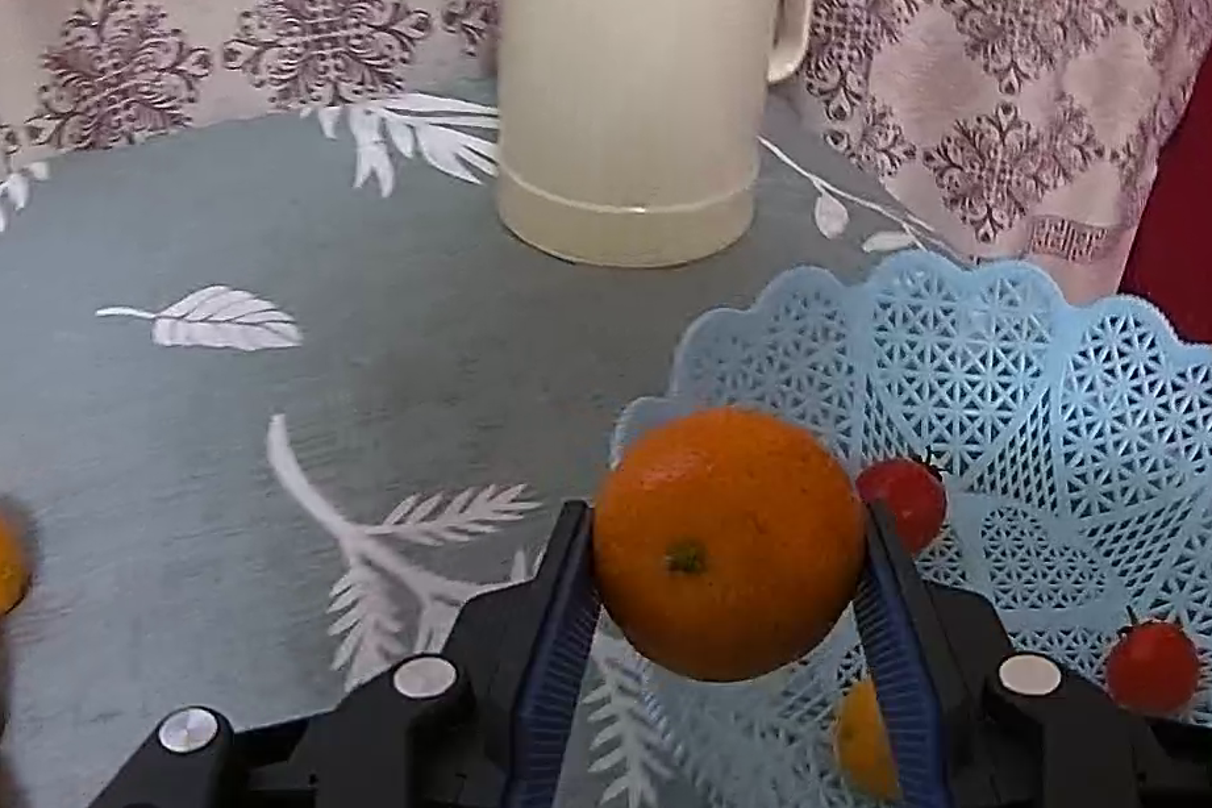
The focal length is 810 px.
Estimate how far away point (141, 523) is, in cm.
20.5
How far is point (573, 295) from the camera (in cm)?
32.8
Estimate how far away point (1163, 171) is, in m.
0.972
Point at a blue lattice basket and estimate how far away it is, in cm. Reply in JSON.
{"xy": [1112, 461], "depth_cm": 25.0}
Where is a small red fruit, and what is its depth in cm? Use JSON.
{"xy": [908, 484], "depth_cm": 22.4}
